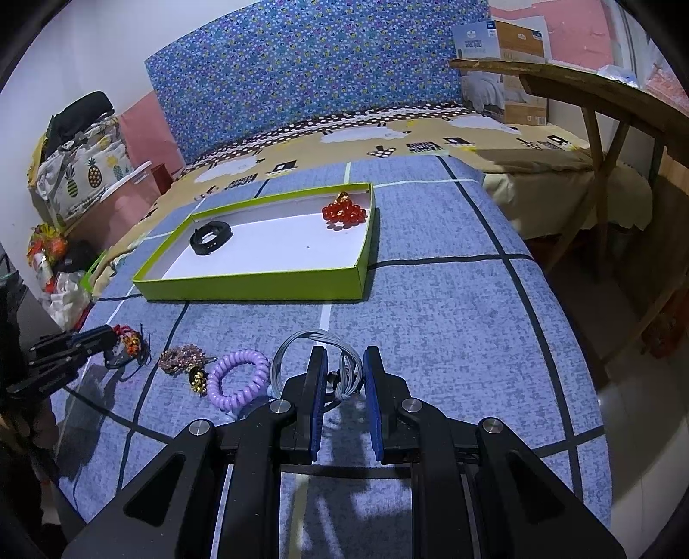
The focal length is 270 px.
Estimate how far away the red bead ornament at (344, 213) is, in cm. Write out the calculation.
Physical size ≈ 3.1 cm
Endpoints: (334, 224), (354, 204)
Apparent size = √((354 − 334)² + (224 − 204)²) = 28 px
Distance = focal length × physical size ÷ apparent size = 270 × 3.1 ÷ 28 = 29.9 cm
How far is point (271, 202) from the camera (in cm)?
32.2
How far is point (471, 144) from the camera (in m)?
0.638
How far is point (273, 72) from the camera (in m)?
0.997
